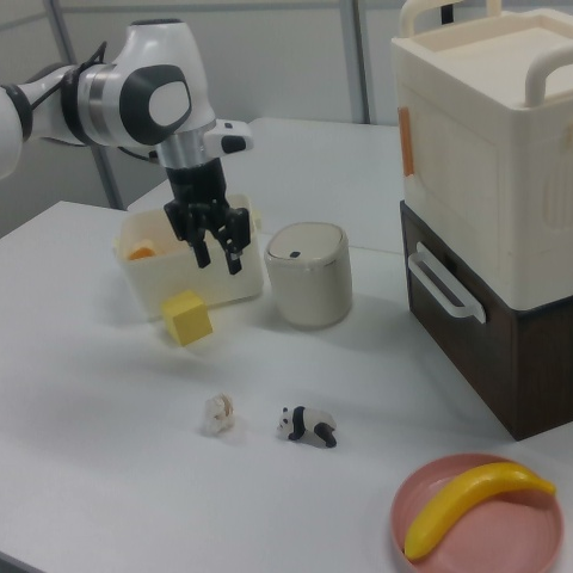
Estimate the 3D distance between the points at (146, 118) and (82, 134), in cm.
9.1
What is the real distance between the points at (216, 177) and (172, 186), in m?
0.06
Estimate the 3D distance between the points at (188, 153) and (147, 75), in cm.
13.0
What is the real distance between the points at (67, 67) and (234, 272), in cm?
35.0
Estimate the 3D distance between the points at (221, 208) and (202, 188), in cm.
4.1
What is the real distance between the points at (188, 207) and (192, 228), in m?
0.03
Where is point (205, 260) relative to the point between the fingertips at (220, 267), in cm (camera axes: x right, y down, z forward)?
-2.4, -1.1, 1.3
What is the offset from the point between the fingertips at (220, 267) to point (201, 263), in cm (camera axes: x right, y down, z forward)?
-2.9, -0.7, 0.5
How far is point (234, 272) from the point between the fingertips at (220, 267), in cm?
3.6
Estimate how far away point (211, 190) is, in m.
0.98
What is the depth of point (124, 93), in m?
0.81
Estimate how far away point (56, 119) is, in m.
0.86
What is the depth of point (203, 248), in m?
1.08
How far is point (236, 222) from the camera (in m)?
0.99
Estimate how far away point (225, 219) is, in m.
1.02
